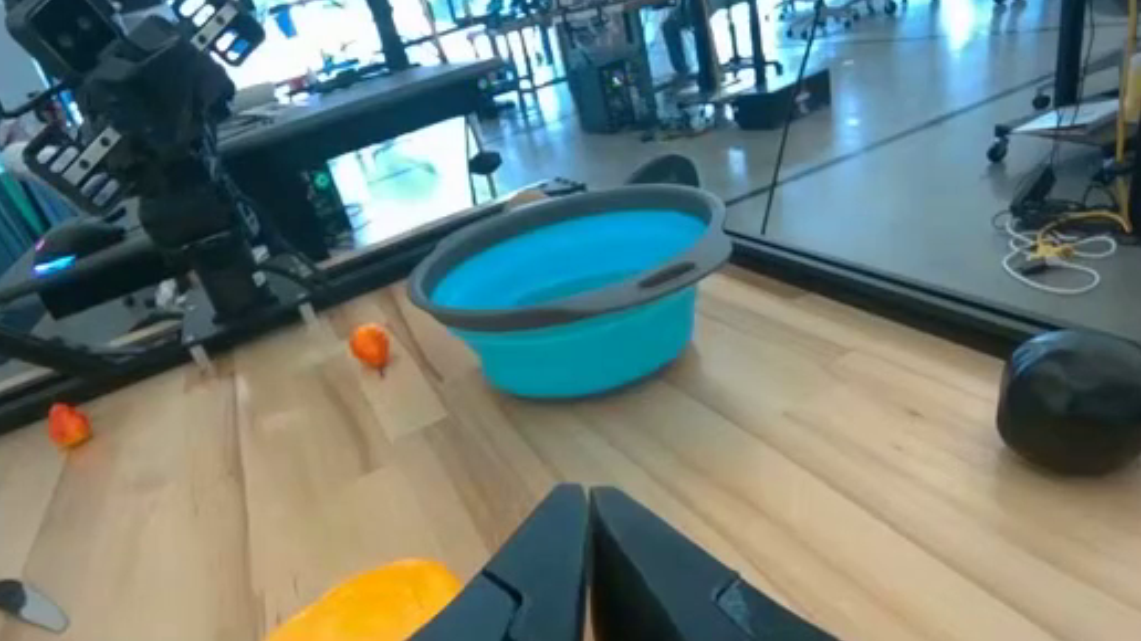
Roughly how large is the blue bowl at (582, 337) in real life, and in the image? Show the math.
True size ≈ 14.4 cm
Edge pixels: (444, 321), (711, 271)
Size in pixels = √((711 − 444)² + (321 − 271)²) = 272 px
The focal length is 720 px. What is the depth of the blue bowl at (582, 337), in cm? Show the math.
Distance from the camera = focal length × true size / size in pixels = 720 × 14.4 / 272 = 38.1 cm
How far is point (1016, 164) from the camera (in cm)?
283.0
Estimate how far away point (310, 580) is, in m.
0.36
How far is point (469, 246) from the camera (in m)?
0.49
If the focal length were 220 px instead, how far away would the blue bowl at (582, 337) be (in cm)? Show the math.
Distance from the camera = focal length × true size / size in pixels = 220 × 14.4 / 272 = 11.6 cm
